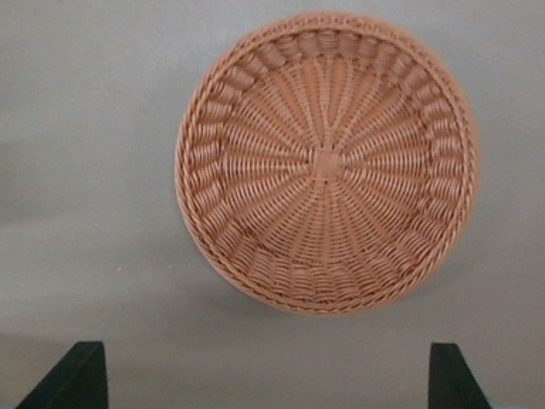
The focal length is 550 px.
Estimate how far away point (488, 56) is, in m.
0.585
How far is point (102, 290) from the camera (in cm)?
58.4
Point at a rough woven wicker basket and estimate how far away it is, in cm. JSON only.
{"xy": [327, 142], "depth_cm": 57.1}
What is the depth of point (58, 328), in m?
0.584
